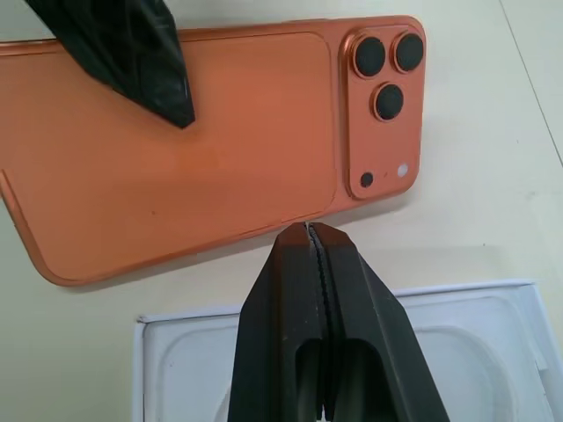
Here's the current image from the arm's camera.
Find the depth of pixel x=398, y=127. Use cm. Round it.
17 centimeters.

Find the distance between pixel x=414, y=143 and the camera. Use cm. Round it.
18 centimeters.

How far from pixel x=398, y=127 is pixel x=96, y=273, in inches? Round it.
6 inches.

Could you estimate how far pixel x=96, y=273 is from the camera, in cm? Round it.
13 centimeters.

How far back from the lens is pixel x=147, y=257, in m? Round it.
0.13 meters.

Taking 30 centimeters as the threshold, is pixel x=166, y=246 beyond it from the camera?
No.

